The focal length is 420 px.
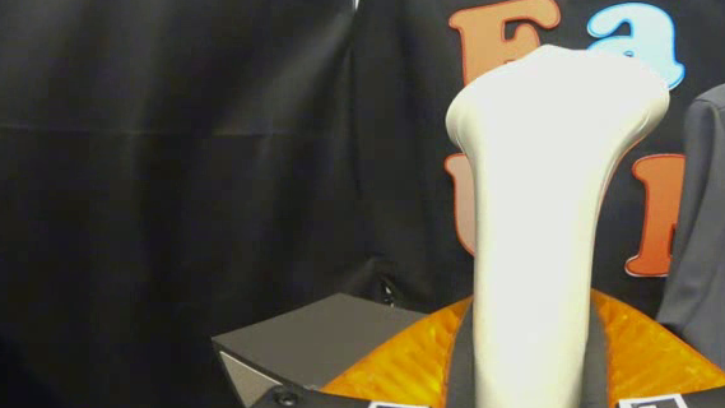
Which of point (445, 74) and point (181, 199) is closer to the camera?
point (181, 199)

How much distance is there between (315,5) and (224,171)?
54.5 centimetres

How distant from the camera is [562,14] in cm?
81.3

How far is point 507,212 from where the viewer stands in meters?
0.119

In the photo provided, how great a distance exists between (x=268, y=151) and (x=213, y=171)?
0.522 ft

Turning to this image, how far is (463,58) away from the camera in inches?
38.13

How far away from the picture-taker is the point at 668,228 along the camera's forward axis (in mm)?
690

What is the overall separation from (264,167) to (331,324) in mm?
431

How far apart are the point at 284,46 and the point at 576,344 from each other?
3.252ft

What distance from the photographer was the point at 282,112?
96.0 centimetres

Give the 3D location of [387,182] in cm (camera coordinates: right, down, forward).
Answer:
(6.9, -6.5, 114.0)

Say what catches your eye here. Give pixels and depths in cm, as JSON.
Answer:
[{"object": "white steamer", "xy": [535, 263], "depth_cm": 11.0}]

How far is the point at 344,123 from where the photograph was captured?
112.6 centimetres

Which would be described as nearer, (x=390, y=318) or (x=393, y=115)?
(x=390, y=318)

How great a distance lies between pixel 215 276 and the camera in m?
0.840

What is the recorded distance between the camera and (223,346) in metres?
0.579

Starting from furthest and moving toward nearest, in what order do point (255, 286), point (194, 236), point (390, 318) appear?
1. point (255, 286)
2. point (194, 236)
3. point (390, 318)

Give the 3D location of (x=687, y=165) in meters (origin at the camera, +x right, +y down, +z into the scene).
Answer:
(0.282, -0.029, 0.285)
